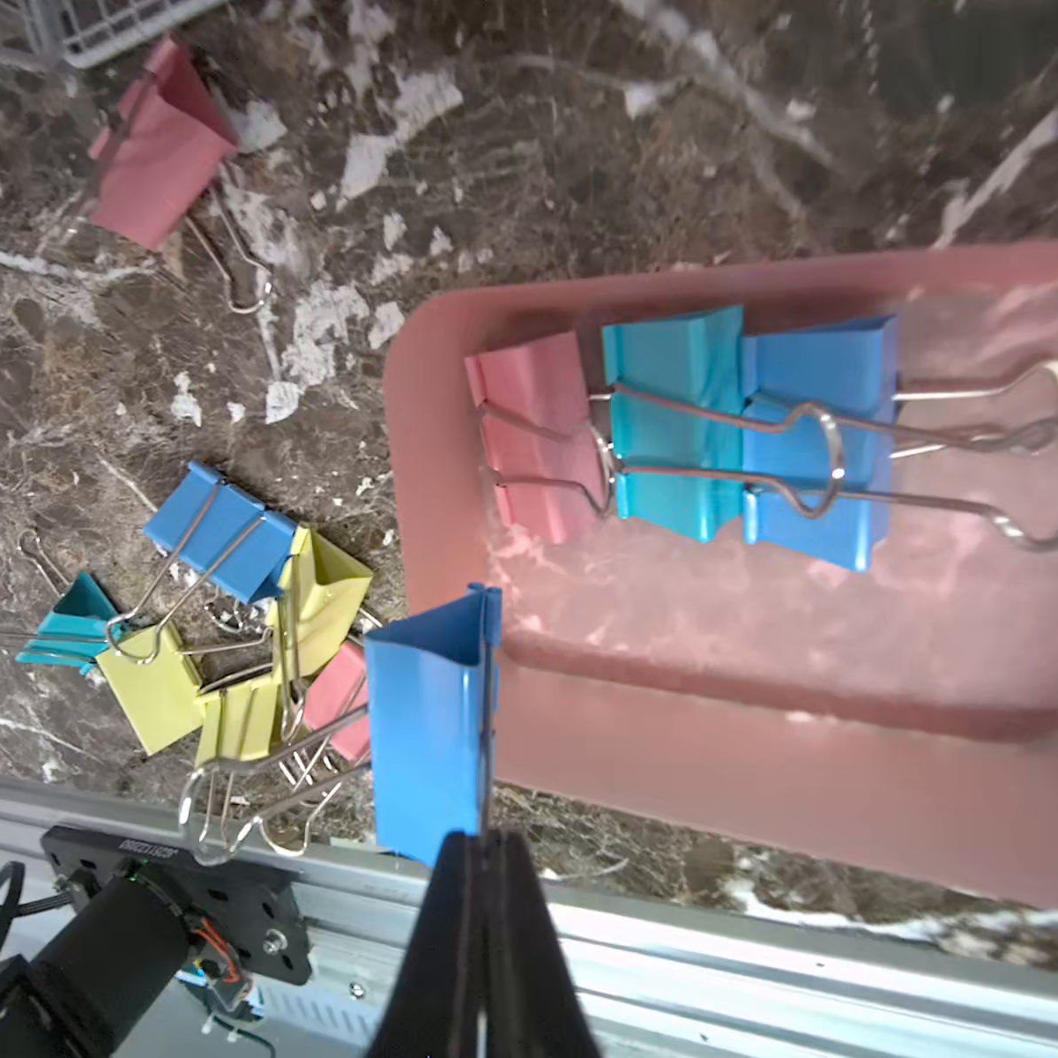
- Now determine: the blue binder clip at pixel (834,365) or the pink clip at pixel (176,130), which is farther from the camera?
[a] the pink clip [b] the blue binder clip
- [a] the pink clip
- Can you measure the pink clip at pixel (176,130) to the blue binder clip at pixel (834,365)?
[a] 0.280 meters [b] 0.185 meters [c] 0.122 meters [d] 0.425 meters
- [b] 0.185 meters
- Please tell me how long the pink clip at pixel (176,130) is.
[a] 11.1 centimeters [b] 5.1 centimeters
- [b] 5.1 centimeters
